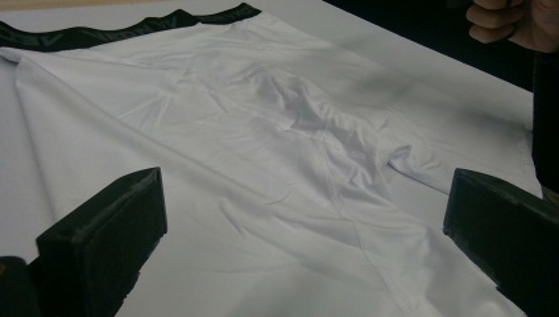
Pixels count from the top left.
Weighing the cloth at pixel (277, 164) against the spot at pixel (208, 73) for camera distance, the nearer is the cloth at pixel (277, 164).
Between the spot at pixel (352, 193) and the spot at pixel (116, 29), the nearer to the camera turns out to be the spot at pixel (352, 193).
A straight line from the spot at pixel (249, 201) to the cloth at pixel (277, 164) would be 4.2 centimeters long.
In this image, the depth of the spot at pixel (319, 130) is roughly 25.7 centimeters.
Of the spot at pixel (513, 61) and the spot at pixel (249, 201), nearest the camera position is the spot at pixel (249, 201).
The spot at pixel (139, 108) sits 22.6 centimeters from the camera.
